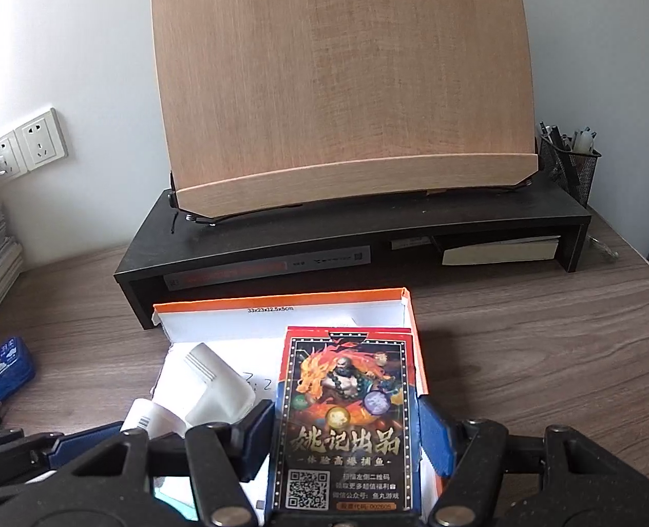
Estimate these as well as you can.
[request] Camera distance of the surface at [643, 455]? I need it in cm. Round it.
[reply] Its depth is about 19 centimetres.
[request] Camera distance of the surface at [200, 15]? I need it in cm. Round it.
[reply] Its depth is about 32 centimetres.
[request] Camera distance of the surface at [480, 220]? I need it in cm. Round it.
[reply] Its depth is about 34 centimetres.
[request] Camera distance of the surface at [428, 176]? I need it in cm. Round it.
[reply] Its depth is about 37 centimetres.
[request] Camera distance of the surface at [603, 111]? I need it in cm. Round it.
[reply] Its depth is about 47 centimetres.
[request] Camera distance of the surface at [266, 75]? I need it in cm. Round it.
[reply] Its depth is about 34 centimetres.
